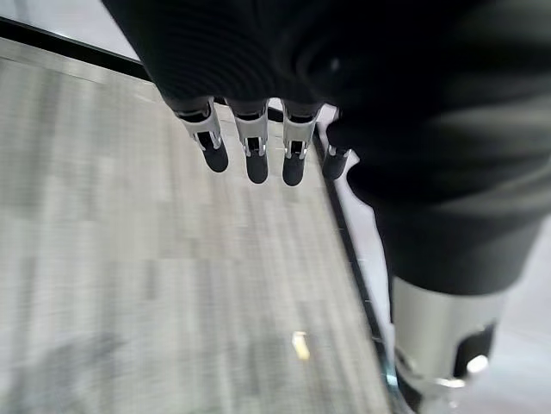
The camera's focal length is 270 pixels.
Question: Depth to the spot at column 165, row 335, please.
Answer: roughly 52.5 centimeters

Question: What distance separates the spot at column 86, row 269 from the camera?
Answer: roughly 52.1 centimeters

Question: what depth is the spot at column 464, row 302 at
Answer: roughly 6.8 centimeters

